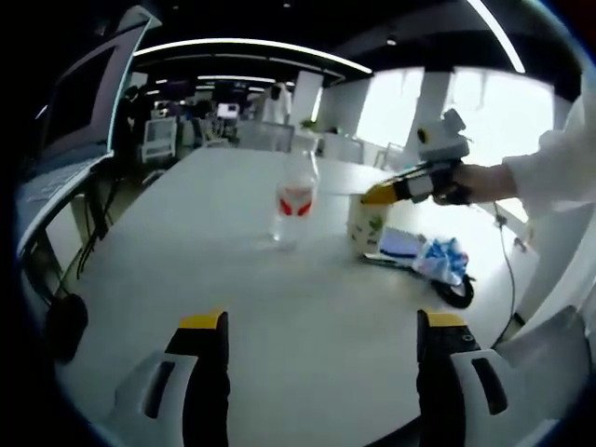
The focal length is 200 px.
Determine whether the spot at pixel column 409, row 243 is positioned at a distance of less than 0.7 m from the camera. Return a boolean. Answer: true
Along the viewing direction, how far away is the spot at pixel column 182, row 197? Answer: 0.390 m
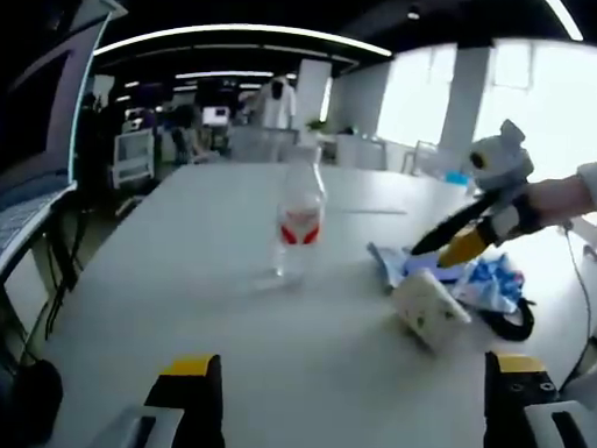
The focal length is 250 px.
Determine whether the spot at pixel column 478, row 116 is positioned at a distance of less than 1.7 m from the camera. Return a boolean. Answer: false
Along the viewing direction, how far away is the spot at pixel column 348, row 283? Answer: 0.331 m
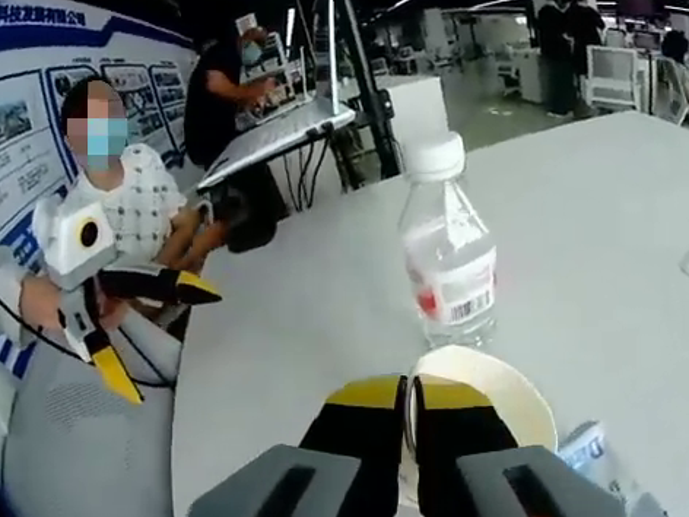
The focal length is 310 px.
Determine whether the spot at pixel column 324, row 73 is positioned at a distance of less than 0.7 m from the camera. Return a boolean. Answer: true
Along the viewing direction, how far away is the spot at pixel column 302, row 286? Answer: 0.377 m
